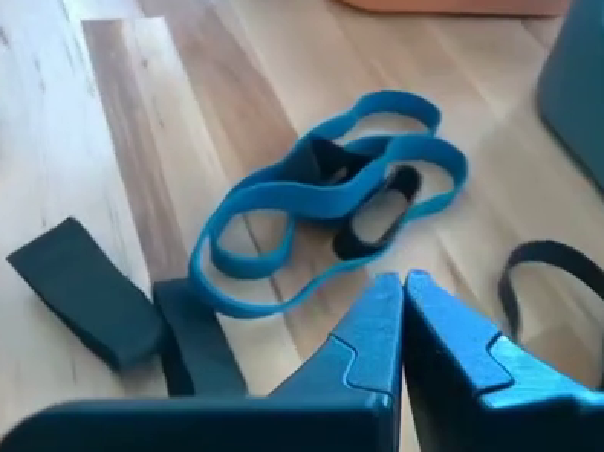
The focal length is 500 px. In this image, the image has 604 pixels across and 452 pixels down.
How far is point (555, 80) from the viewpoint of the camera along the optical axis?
28.4cm

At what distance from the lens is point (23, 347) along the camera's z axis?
0.184 metres

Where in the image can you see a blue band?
[320, 208]

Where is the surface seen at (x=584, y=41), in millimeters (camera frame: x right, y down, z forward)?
(156, -102, 253)

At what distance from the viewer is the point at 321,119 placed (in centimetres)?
27.1

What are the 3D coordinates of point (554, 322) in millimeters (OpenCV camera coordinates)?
(118, 46, 221)

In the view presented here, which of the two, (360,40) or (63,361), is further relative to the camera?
(360,40)

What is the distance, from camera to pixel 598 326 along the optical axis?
22.4 centimetres

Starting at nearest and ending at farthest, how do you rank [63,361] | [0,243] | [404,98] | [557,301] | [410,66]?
[63,361]
[0,243]
[557,301]
[404,98]
[410,66]

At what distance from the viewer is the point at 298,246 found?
22.4 cm

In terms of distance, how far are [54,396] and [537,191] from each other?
24.7 centimetres

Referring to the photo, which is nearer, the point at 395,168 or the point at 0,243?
the point at 0,243

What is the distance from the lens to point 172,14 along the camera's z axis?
0.984ft

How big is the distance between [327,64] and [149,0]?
11.3cm

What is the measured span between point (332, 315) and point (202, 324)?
0.054 metres

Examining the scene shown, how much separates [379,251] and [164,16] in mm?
197

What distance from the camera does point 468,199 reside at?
256 millimetres

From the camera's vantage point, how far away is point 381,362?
0.214ft
